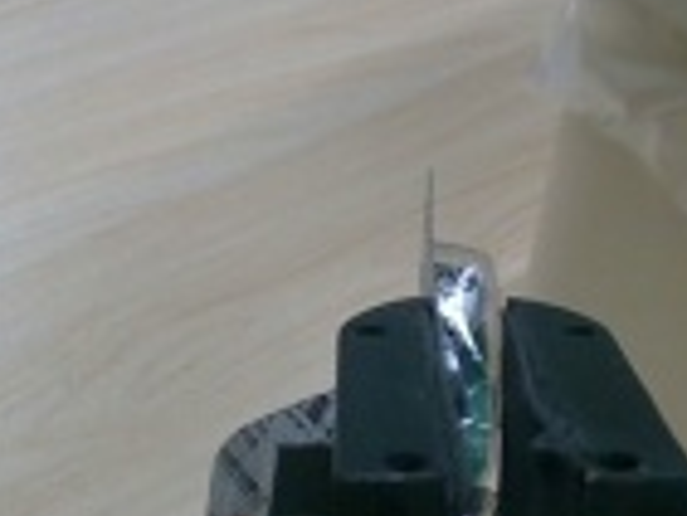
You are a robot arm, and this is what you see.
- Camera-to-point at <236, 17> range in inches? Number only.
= 14.0
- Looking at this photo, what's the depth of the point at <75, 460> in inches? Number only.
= 9.6
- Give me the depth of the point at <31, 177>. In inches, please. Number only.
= 11.9
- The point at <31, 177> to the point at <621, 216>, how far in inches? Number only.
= 7.2
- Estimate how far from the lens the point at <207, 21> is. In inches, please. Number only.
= 13.9
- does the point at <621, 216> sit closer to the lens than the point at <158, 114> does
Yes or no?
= Yes
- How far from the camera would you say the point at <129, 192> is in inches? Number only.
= 11.8
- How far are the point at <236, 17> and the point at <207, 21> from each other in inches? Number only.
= 0.4
